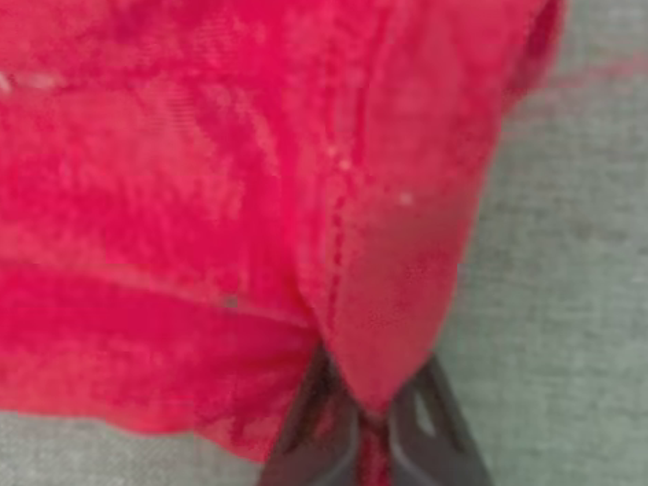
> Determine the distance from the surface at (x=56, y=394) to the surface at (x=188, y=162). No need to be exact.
39 millimeters
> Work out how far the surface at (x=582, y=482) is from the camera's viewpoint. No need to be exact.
98 millimeters
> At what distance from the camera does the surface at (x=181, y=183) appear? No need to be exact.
95 millimeters
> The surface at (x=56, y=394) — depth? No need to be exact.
99 millimeters
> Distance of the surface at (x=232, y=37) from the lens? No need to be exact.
95 millimeters
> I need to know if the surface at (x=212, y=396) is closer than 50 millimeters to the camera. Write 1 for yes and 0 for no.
0
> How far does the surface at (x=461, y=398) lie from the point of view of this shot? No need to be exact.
98 millimeters
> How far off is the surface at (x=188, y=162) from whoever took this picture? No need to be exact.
95 millimeters
